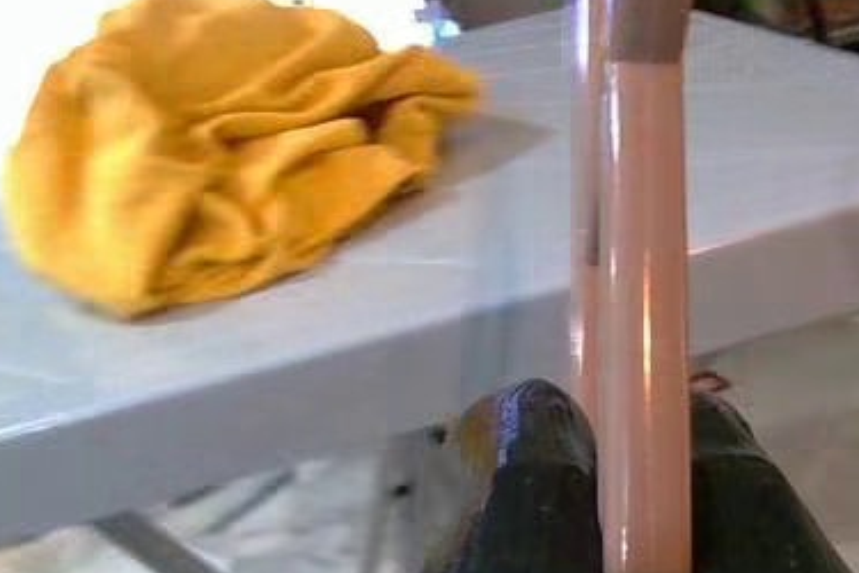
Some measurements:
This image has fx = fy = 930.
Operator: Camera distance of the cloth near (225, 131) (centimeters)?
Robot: 39.1
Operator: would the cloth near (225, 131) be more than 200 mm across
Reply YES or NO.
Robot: NO
